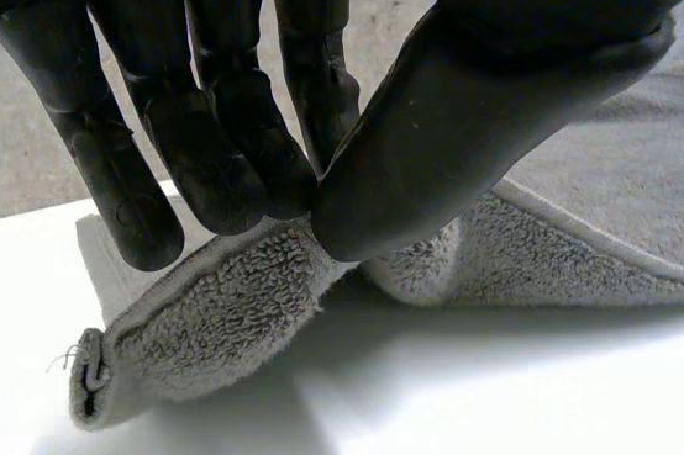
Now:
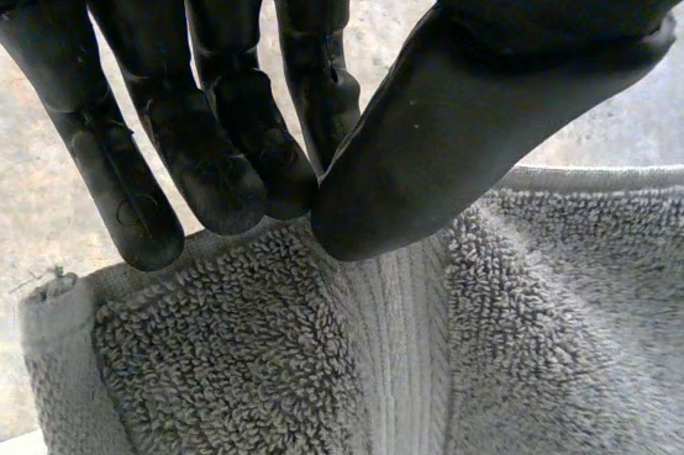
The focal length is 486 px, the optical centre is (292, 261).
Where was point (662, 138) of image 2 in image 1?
out of view
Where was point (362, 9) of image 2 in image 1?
out of view
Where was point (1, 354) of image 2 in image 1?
out of view
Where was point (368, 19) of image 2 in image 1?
out of view
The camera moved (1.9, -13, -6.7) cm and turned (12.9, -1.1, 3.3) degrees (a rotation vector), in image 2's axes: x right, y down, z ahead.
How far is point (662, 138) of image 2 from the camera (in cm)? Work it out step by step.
Same point in image 1: out of view, so can't triangulate
Depth by eye ≈ 100.3 cm
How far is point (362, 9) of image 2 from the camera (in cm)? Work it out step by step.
Same point in image 1: out of view, so can't triangulate
Depth by eye ≈ 73.9 cm
